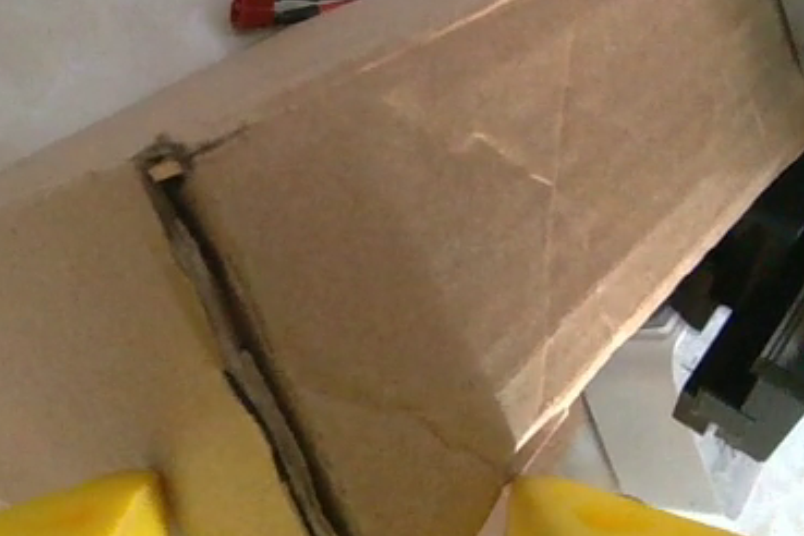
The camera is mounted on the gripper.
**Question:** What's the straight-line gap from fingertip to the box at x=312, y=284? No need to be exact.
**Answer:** Roughly 3 cm

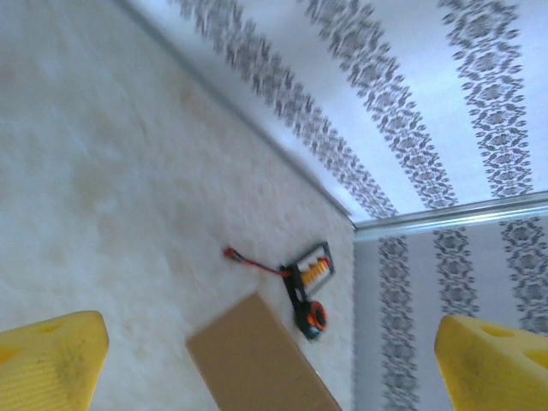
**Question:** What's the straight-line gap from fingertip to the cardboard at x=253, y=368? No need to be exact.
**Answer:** Roughly 10 cm

